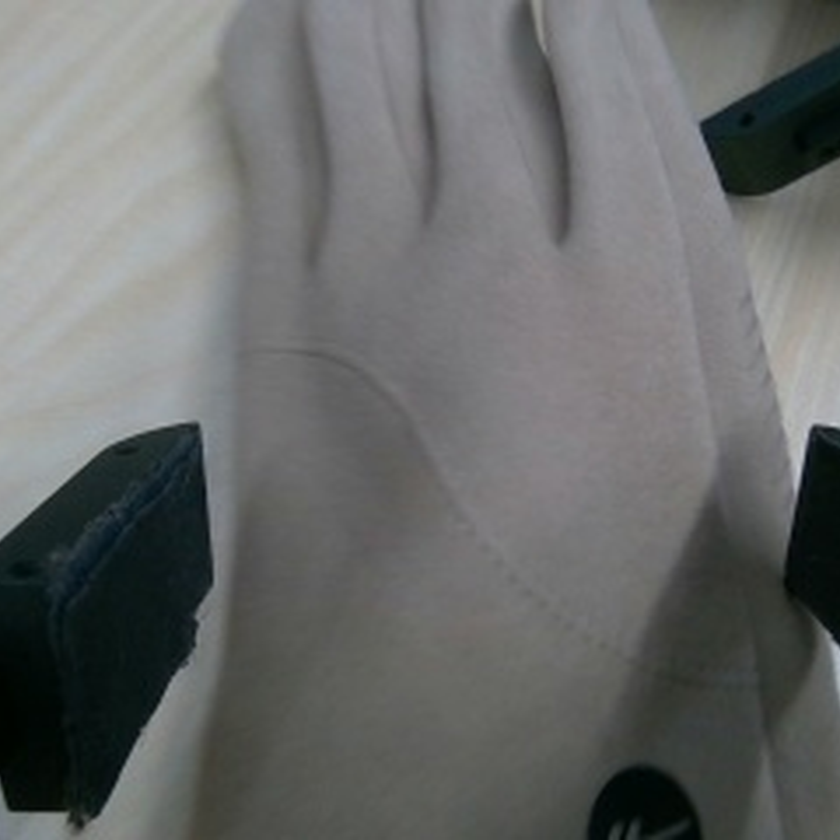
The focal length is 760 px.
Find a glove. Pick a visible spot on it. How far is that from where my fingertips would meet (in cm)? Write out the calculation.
Where the fingertips would meet: at (498, 470), depth ~ 11.4 cm
Glove: at (530, 659), depth ~ 10.0 cm
Forward = object depth - fingertip depth = 10.0 - 11.4 = -1.4 cm
Right of the fingertips ~ 0.3 cm
Down from the fingertips ~ 2.4 cm
Total distance = sqrt(forward**2 + right**2 + down**2) = sqrt((-1.4)**2 + 0.3**2 + 2.4**2) = 2.8 cm
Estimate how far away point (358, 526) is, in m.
0.112
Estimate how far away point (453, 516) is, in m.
0.111
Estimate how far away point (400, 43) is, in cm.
17.4
